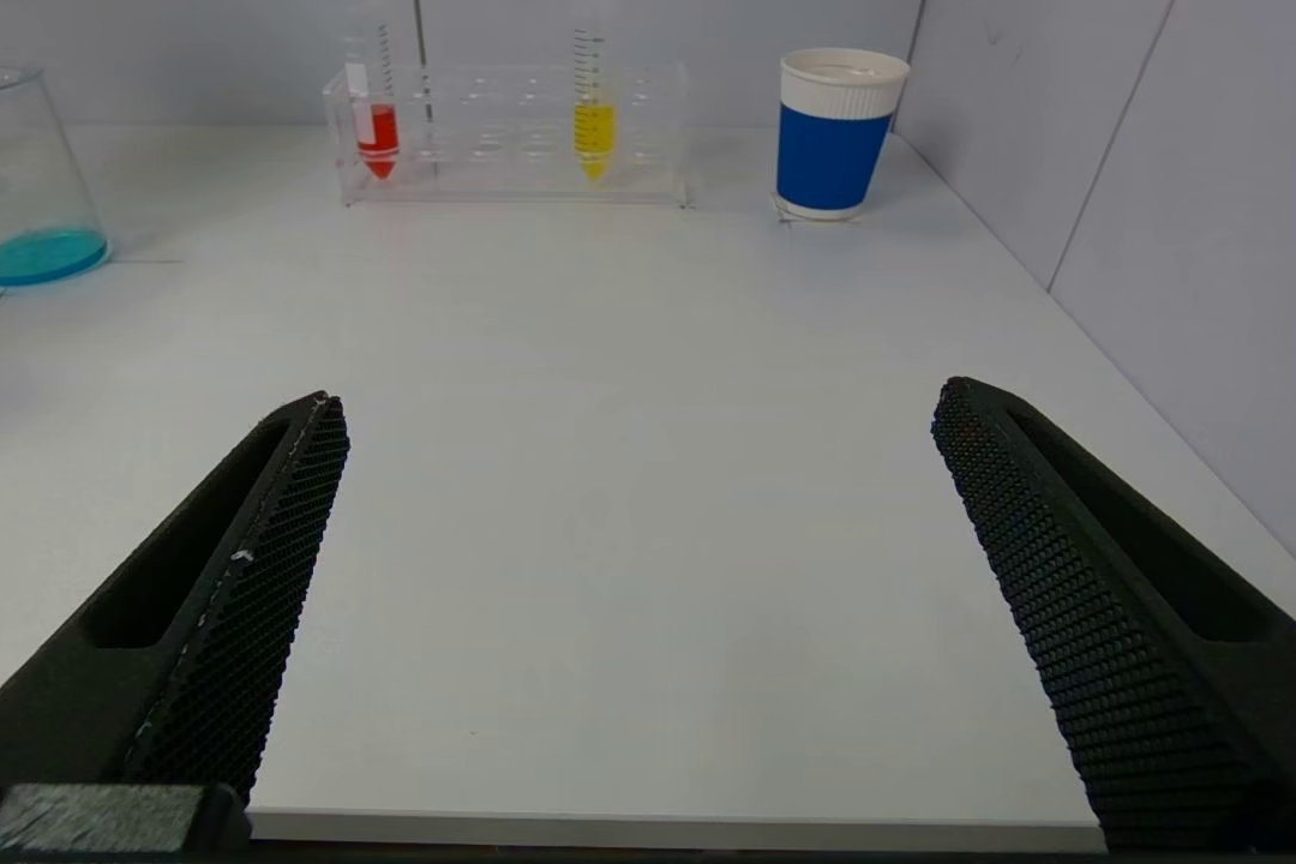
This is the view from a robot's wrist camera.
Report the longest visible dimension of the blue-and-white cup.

About 109 mm.

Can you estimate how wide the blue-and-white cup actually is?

About 64 mm.

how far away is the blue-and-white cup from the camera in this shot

About 456 mm.

